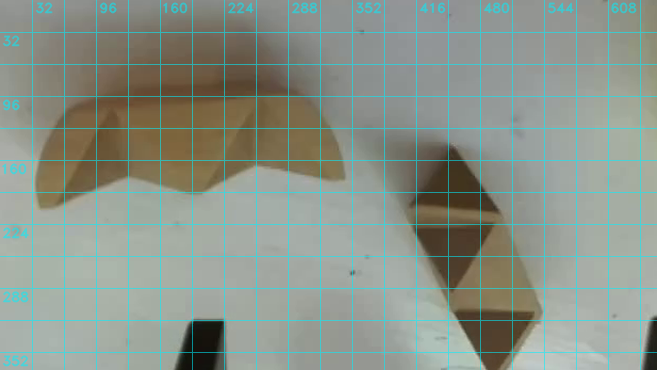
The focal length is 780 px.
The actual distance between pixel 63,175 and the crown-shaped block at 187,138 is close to 0.030 m.
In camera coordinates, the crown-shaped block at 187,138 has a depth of 0.180 m.
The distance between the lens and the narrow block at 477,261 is 0.202 m.
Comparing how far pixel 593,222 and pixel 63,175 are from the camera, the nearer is pixel 63,175.
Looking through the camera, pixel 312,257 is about 0.220 m away.
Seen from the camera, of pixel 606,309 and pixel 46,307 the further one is pixel 606,309.
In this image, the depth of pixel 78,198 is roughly 0.202 m.
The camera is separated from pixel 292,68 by 0.202 m.
